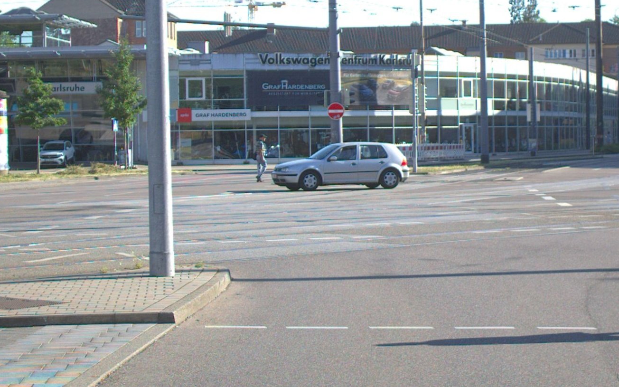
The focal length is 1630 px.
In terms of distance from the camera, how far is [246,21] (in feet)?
194

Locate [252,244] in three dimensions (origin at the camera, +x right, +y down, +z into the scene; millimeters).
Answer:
(-814, 723, 23388)

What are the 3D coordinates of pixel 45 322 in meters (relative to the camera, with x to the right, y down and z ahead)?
(-2.15, 1.04, 13.30)

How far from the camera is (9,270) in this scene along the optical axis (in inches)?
750

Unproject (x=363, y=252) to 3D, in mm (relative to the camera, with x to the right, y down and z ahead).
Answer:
(717, 781, 21723)

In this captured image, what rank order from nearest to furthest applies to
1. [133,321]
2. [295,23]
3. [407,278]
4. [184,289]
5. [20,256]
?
[133,321], [184,289], [407,278], [20,256], [295,23]

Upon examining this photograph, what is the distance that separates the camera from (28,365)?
11.0 m

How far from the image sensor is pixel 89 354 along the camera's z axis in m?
11.5

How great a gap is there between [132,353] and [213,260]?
8865mm

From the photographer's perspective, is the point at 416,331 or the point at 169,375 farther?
the point at 416,331

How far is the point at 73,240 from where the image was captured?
81.8 feet

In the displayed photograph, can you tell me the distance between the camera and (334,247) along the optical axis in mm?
22519

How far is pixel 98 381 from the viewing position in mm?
10245

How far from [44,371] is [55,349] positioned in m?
1.09

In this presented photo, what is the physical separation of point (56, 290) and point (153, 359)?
4194mm

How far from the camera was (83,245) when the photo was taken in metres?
23.5

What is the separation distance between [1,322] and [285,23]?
151ft

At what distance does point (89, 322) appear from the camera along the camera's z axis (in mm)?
13301

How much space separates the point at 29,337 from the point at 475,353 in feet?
11.3

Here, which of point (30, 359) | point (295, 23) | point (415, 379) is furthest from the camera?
point (295, 23)

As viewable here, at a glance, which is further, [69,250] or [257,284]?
[69,250]

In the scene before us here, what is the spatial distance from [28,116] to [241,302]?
61.3 m

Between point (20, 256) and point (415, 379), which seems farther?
point (20, 256)
